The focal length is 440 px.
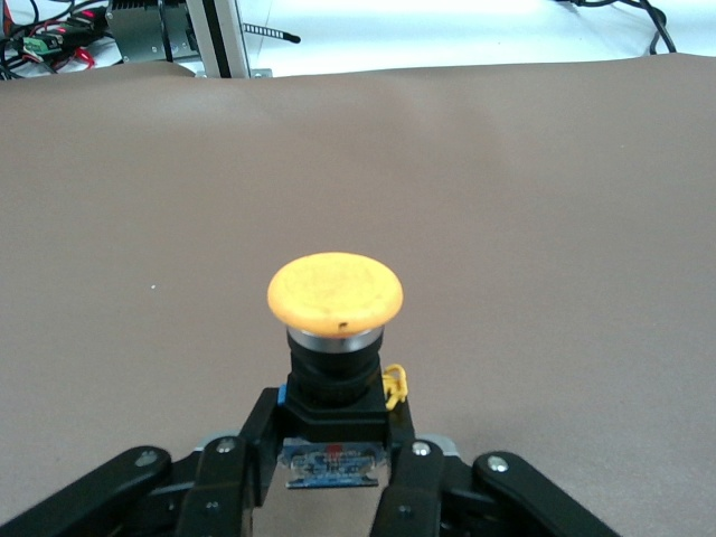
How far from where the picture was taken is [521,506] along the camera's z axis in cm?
9.6

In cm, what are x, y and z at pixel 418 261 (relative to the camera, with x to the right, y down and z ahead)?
(3.7, -0.8, 27.8)

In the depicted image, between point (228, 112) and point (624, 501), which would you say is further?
point (228, 112)

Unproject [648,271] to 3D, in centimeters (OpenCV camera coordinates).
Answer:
(17.9, -0.1, 26.8)

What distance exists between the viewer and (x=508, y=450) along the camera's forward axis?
0.20 meters

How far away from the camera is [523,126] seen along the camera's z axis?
14.75 inches

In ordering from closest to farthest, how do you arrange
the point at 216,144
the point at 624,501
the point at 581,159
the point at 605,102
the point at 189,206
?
the point at 624,501 → the point at 189,206 → the point at 581,159 → the point at 216,144 → the point at 605,102

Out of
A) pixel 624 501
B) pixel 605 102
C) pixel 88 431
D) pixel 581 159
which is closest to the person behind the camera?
pixel 624 501

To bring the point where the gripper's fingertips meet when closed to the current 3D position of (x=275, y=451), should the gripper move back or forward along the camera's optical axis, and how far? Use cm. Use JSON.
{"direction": "back", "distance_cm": 2.3}

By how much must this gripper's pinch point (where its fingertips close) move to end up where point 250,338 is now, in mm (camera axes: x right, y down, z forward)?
(-52, -26, 77)

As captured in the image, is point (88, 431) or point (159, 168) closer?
point (88, 431)

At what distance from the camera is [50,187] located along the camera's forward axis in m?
0.34

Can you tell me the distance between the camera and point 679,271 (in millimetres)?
268

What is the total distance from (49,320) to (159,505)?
0.20m

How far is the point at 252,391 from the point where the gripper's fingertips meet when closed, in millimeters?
73

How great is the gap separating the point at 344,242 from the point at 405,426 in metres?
0.17

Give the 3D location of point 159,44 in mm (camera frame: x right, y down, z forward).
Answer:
(-207, -234, 439)

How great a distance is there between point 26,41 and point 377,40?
1.157 ft

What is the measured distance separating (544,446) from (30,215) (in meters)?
0.37

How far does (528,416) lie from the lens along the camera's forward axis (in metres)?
0.21

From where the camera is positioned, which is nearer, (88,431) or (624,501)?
(624,501)

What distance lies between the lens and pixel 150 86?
431 mm

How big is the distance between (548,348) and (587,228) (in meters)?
0.11

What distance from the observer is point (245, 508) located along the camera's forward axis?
0.11 m

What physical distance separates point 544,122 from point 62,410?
15.88 inches

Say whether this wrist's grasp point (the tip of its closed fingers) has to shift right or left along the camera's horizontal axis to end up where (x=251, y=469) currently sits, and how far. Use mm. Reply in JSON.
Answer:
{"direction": "left", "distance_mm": 21}

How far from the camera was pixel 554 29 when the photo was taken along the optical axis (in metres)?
0.48
